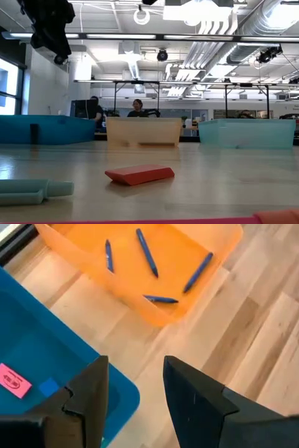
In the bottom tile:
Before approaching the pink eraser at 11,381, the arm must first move 14 centimeters left and 11 centimeters down.
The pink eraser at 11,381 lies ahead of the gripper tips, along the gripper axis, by 16 centimeters.
